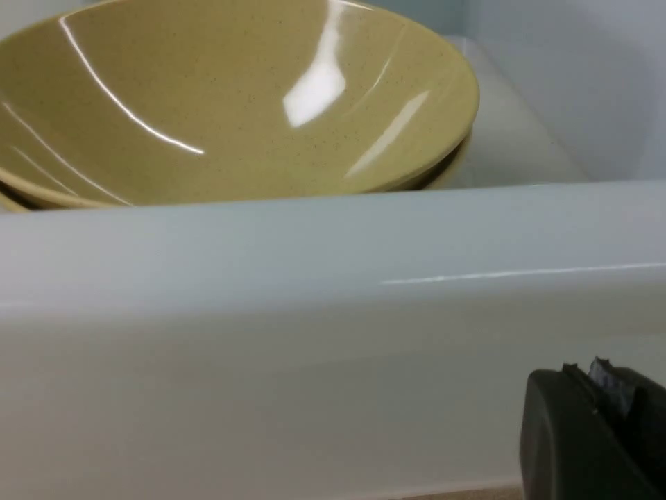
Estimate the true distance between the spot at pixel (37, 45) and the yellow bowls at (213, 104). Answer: Around 9.7 cm.
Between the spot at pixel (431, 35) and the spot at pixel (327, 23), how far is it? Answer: Around 7.0 cm.
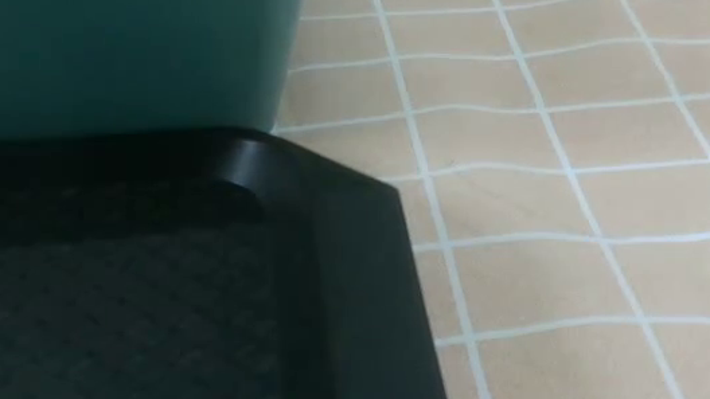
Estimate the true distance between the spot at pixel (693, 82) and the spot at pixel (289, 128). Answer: Around 15.5 cm.
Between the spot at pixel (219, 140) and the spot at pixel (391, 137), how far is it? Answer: Around 6.6 cm.
